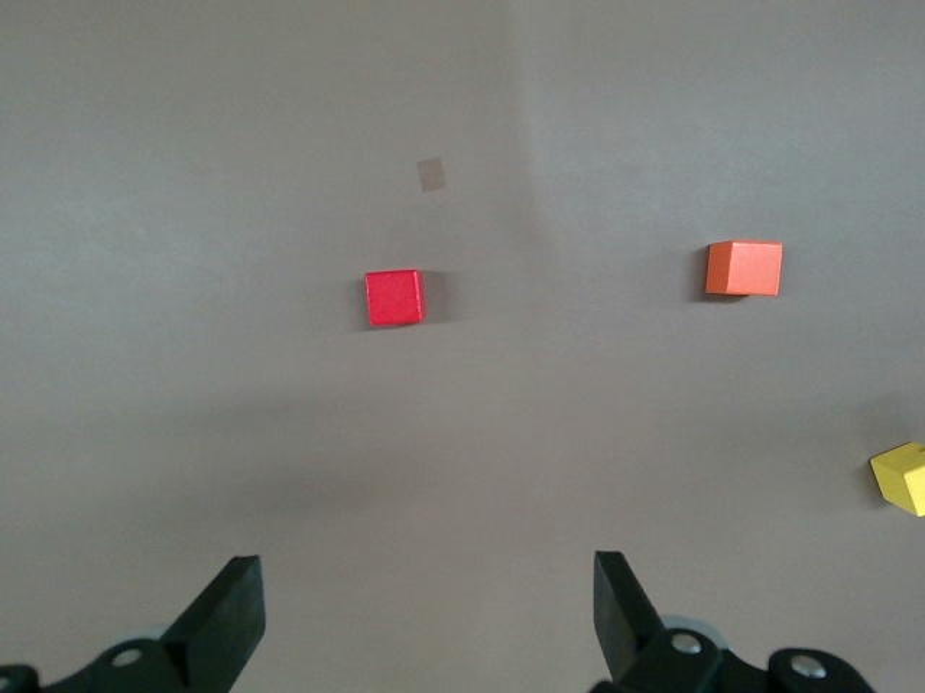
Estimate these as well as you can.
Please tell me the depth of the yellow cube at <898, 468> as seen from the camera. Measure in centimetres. roughly 54.8 cm
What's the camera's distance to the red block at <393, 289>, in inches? roughly 20.2 in
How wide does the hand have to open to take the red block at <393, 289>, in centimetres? roughly 5.1 cm
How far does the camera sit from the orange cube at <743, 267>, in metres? roughly 0.511 m
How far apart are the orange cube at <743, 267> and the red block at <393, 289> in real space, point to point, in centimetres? roughly 32.1 cm
